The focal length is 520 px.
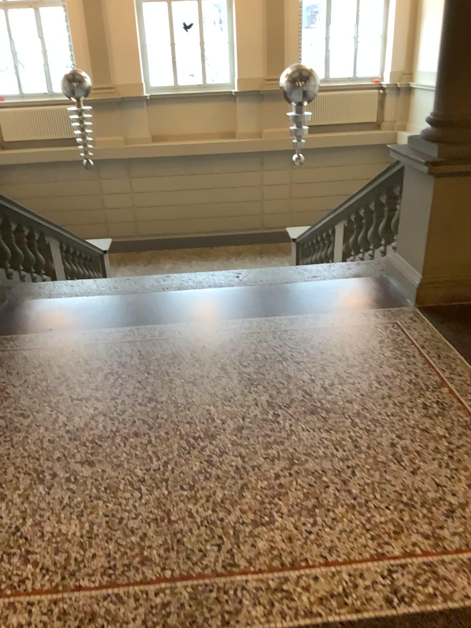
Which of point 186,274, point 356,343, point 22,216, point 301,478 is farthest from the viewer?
point 22,216

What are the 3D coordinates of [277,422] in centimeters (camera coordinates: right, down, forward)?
(19, 51, 234)

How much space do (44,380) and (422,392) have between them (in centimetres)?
191

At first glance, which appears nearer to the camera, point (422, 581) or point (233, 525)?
point (422, 581)

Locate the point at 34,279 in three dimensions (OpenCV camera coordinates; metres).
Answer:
(-1.59, -0.22, 4.14)

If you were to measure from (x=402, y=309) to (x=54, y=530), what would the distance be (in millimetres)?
2417

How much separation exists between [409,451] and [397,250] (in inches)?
91.9

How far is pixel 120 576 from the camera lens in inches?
65.0

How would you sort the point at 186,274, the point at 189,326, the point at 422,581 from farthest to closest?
the point at 186,274 → the point at 189,326 → the point at 422,581

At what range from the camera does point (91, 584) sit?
5.35 ft

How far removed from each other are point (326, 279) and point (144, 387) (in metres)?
1.77

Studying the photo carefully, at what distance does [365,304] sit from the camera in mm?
3436

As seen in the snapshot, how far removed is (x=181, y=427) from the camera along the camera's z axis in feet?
7.62

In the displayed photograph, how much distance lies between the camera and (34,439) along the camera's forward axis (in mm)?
2295

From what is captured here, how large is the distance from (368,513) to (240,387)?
0.93 meters

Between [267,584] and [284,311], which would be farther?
[284,311]

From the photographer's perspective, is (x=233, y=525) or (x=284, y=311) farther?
(x=284, y=311)

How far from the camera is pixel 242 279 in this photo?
3.92m

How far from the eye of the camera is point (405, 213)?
158 inches

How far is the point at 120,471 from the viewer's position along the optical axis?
6.84 feet

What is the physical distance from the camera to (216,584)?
1.61 m

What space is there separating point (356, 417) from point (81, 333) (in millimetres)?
1741

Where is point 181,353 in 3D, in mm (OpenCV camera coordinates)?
(-298, 259, 2930)
